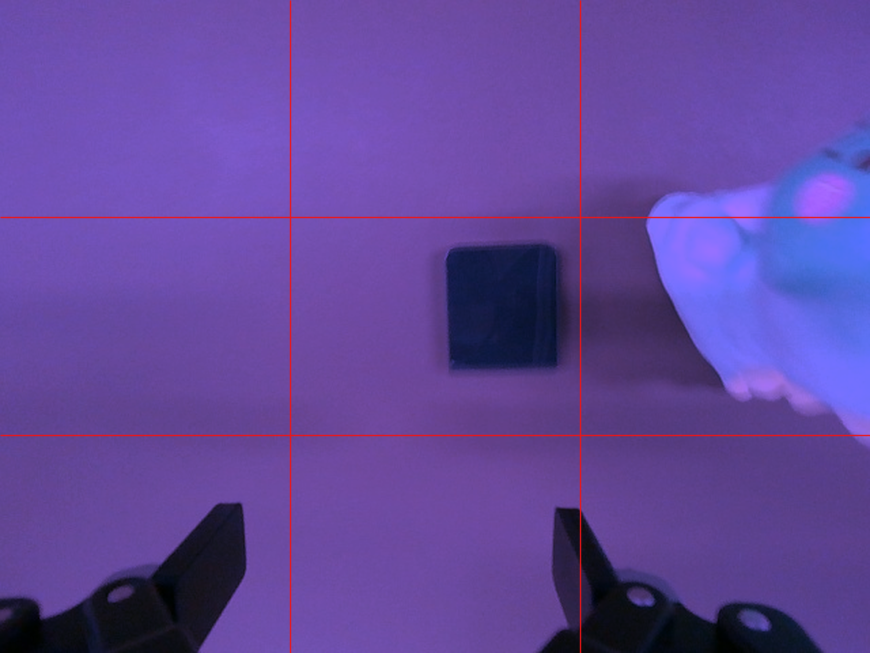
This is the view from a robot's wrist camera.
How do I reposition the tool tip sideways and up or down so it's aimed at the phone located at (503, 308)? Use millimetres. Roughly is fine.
55 millimetres right and 52 millimetres up

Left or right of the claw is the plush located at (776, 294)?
Right

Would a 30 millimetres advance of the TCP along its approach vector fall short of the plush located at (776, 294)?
Yes

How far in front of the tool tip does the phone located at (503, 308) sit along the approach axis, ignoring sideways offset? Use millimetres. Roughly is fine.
Around 190 millimetres

